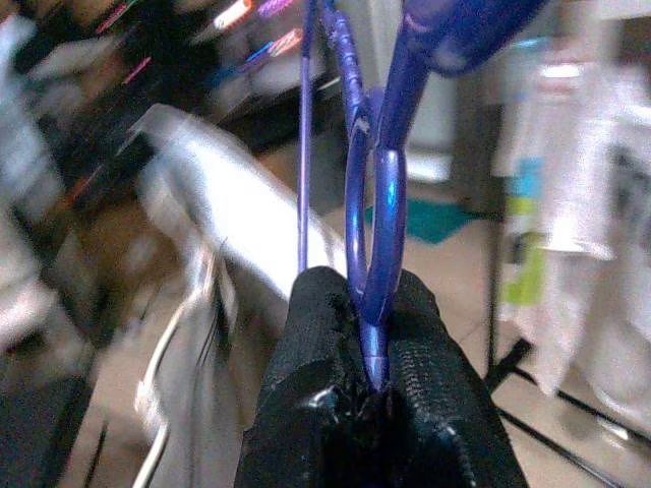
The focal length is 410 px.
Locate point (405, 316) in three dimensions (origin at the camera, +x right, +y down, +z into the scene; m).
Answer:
(0.014, 0.013, 0.071)

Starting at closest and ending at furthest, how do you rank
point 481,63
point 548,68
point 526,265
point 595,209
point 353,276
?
1. point 481,63
2. point 353,276
3. point 595,209
4. point 548,68
5. point 526,265

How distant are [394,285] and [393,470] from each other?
0.03m

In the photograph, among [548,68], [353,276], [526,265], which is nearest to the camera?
[353,276]

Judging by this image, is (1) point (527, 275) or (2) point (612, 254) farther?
(1) point (527, 275)

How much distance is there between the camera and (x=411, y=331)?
67 millimetres

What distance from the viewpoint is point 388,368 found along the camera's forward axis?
6.5 cm

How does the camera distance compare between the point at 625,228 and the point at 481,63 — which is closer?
the point at 481,63

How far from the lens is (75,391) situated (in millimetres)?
886

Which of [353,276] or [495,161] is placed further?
[495,161]

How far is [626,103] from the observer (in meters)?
0.54

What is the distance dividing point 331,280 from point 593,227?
593 millimetres

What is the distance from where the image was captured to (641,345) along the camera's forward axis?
0.61 metres

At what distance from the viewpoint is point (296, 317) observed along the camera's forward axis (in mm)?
71

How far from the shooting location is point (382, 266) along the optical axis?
0.07m

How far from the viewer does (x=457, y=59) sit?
54 mm

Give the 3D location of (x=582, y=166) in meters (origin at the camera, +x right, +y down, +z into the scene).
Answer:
(0.341, -0.101, 0.540)

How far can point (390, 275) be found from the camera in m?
0.07

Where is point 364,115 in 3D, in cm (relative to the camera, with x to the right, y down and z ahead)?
(0.8, -2.7, 8.8)

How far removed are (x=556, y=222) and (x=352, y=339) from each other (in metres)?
0.62

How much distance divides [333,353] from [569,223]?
615mm

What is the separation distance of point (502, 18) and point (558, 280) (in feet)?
2.44

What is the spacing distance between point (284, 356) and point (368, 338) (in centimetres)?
1.4
